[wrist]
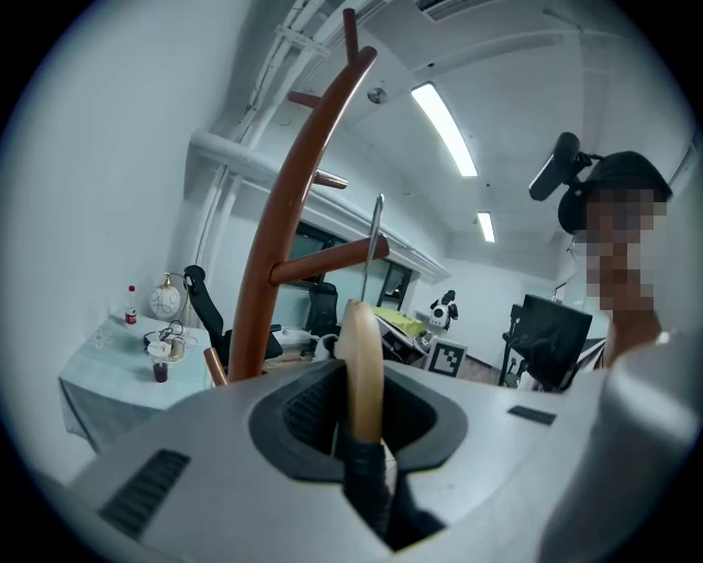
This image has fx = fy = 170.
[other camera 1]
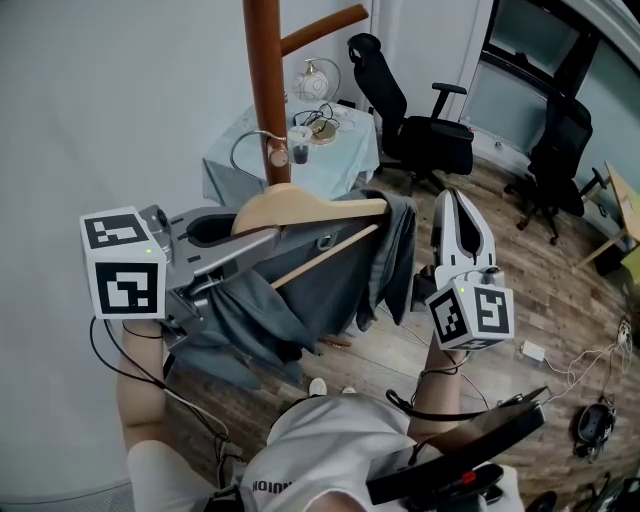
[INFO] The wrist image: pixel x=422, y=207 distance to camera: 3.13m
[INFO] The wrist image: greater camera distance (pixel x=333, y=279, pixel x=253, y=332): pixel x=333, y=279
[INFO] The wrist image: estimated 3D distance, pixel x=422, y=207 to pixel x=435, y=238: 0.97m
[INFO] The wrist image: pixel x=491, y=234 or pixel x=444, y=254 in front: pixel x=491, y=234
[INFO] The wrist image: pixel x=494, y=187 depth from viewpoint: 1.94m
